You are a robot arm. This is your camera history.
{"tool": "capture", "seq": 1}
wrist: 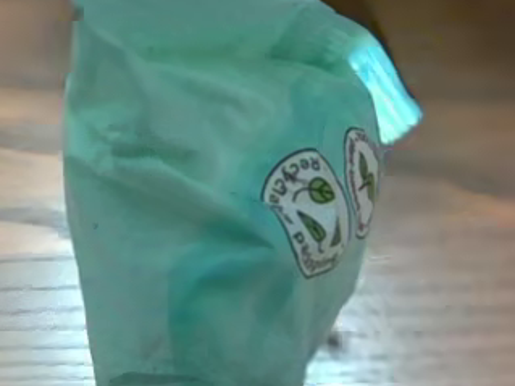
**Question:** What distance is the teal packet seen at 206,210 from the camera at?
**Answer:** Depth: 2.7 inches.

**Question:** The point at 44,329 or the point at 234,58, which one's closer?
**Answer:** The point at 234,58 is closer.

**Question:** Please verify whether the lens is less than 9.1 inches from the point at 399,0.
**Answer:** Yes.

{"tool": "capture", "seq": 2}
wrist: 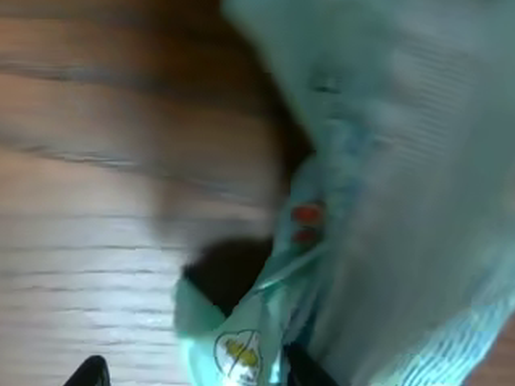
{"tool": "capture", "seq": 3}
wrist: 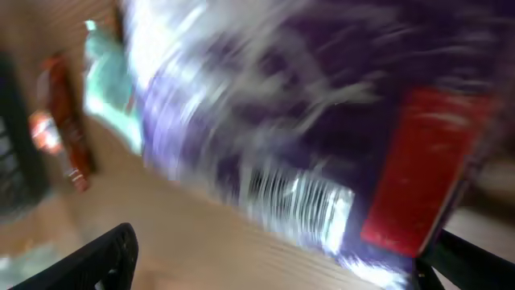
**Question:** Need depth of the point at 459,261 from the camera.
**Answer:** 2.5 inches or so.

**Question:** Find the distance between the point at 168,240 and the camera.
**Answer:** The depth is 10.6 inches.

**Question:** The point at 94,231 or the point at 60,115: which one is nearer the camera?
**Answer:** The point at 60,115 is closer to the camera.

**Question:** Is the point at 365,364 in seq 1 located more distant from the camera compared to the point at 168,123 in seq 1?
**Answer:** Yes.

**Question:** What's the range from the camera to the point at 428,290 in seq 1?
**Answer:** Close to 4.7 inches.

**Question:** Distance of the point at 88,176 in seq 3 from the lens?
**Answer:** The point at 88,176 in seq 3 sits about 13.0 inches away.

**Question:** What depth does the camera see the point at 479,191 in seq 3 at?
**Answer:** It's about 3.6 inches away.

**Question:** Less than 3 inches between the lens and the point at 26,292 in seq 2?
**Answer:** No.

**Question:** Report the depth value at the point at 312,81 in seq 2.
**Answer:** The camera is 4.0 inches from the point at 312,81 in seq 2.

